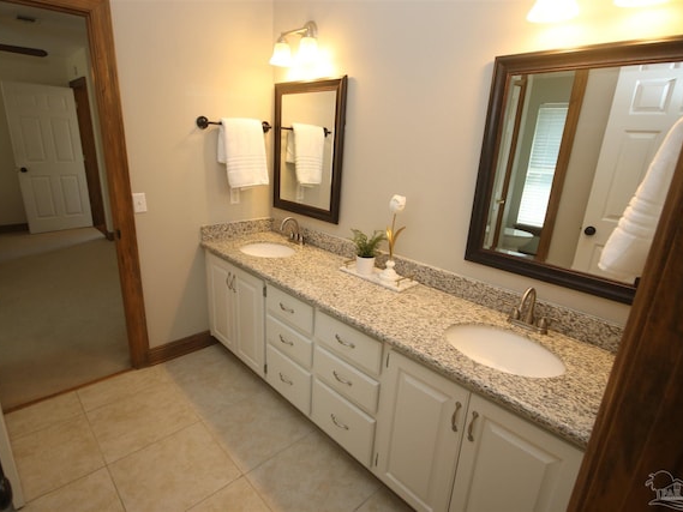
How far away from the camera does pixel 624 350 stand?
53cm

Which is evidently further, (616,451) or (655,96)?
(655,96)

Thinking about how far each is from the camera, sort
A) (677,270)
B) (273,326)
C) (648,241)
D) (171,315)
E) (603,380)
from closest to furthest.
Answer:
(677,270) → (648,241) → (603,380) → (273,326) → (171,315)

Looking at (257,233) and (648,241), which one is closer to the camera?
(648,241)

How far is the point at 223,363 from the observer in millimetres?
2454

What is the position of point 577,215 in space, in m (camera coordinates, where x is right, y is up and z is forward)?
(0.87, 0.15, 1.39)

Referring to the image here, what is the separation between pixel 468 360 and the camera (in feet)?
4.01

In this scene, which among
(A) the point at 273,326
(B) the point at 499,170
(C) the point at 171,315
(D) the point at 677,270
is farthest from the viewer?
(C) the point at 171,315

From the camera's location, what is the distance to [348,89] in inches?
79.4

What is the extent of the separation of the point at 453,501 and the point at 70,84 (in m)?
6.36

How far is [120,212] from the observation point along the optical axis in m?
2.03

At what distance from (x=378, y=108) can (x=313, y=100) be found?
0.52 m

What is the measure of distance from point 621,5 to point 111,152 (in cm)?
224

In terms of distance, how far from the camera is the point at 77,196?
523 centimetres

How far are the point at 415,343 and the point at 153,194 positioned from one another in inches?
68.5

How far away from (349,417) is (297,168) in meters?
1.51

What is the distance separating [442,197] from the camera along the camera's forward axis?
1726mm

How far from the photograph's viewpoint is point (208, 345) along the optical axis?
2.63m

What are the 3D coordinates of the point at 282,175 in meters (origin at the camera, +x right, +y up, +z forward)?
(-0.41, 0.56, 2.54)

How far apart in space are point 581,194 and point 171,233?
2135 millimetres

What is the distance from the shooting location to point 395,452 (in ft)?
4.77

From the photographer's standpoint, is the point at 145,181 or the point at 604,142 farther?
the point at 145,181

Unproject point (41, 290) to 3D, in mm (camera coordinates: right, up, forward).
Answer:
(-2816, -325, 3352)
